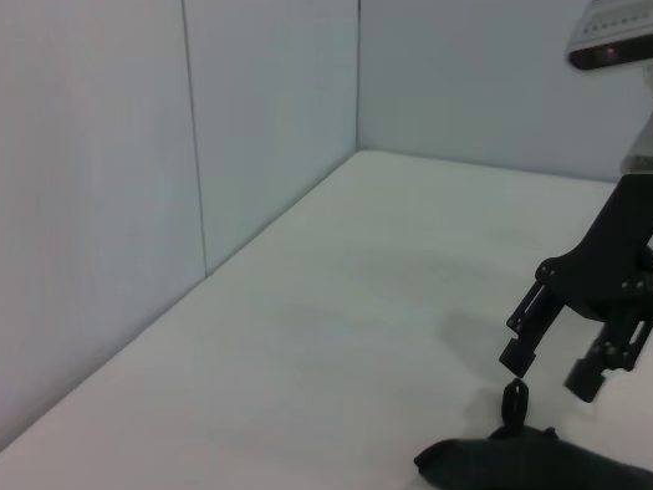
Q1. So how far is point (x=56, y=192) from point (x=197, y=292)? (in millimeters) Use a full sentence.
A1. The Euclidean distance from point (x=56, y=192) to point (x=197, y=292) measures 207 millimeters.

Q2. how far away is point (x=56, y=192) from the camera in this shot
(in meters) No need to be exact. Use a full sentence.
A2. Point (x=56, y=192) is at a depth of 0.53 meters.

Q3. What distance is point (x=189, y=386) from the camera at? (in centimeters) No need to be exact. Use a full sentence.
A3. Point (x=189, y=386) is at a depth of 59 centimeters.

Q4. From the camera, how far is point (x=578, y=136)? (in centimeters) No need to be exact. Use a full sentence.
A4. Point (x=578, y=136) appears at a camera distance of 94 centimeters.

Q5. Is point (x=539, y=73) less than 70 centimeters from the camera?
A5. No.

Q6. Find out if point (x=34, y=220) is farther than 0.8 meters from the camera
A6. No.

